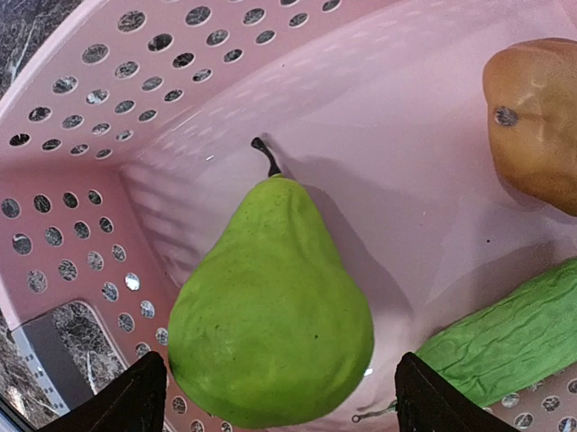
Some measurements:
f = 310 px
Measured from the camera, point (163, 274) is 15 cm away.
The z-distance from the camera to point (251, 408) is 8 cm.
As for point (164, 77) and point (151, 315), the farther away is point (151, 315).
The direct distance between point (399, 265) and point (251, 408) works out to 8 cm.
